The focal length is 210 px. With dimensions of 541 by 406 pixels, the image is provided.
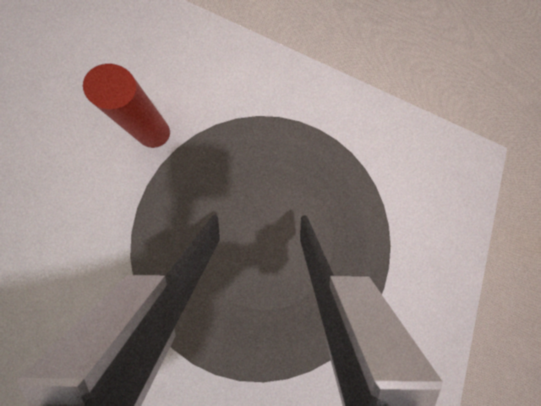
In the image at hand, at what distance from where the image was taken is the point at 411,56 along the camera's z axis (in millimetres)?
1127

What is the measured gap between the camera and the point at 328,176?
196mm

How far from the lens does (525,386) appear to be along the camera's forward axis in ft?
3.323

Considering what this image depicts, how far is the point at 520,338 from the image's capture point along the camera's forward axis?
3.402 feet

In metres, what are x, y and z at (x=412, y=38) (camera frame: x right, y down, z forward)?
(0.780, -0.905, 1.141)

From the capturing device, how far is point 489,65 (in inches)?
47.25

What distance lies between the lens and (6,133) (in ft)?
0.561

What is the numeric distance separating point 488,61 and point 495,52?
8.7 cm

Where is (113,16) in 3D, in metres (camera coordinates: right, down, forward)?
(-0.147, -0.175, 0.194)

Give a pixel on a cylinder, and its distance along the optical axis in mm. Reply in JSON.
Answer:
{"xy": [126, 103], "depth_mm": 126}

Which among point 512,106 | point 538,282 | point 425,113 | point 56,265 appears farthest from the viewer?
point 512,106

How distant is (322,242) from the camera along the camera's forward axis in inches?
7.70

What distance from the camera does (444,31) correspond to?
1178mm

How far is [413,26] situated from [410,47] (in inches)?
5.38

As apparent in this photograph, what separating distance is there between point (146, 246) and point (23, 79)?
0.596 ft

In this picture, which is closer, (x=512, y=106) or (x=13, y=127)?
(x=13, y=127)

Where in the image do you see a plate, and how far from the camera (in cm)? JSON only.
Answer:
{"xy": [259, 243], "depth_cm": 18.7}

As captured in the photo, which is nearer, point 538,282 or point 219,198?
point 219,198

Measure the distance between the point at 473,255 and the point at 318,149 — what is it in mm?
206
